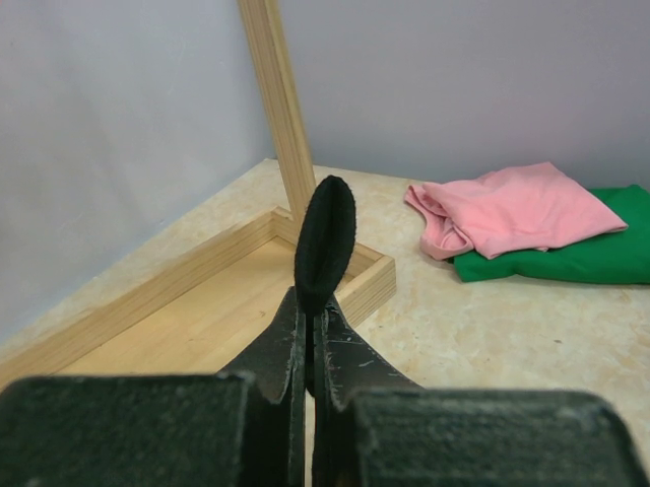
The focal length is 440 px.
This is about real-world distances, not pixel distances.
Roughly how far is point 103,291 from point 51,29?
0.368 meters

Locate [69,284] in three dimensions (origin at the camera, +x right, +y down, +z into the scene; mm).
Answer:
(-391, 63, 655)

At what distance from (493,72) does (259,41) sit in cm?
40.3

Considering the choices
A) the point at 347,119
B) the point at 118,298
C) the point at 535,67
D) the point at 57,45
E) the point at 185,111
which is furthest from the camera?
the point at 347,119

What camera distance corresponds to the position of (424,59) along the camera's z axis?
0.727 meters

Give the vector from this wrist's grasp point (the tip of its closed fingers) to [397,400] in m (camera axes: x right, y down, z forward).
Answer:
(0.010, -0.008, -0.116)

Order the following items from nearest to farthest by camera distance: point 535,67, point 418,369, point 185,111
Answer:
point 418,369, point 535,67, point 185,111

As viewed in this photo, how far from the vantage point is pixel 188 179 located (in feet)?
2.641

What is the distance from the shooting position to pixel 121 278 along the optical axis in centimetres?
65.8

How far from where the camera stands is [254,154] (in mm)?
930

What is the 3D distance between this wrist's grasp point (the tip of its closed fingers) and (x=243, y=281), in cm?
46.2

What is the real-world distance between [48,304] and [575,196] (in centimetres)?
76.1

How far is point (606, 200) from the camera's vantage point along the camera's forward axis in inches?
23.34

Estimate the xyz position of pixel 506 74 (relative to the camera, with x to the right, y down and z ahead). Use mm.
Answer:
(276, -258, 674)

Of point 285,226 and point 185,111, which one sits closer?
point 285,226

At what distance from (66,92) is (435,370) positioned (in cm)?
60.9

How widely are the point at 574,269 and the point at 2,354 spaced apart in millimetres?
719

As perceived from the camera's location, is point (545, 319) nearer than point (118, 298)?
Yes

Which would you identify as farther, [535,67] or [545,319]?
[535,67]

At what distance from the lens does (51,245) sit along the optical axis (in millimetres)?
628

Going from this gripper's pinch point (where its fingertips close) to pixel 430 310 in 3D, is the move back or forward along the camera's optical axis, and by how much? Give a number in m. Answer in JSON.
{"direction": "forward", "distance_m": 0.366}

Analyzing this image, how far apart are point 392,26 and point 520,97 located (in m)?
0.236

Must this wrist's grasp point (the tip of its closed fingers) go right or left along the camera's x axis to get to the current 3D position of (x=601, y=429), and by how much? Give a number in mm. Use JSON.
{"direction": "right", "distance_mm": 25}

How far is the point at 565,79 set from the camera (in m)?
0.636

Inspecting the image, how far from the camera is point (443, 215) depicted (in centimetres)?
64.2

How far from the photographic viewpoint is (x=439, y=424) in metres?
0.032

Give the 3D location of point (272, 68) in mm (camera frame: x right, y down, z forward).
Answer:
(-55, -185, 460)
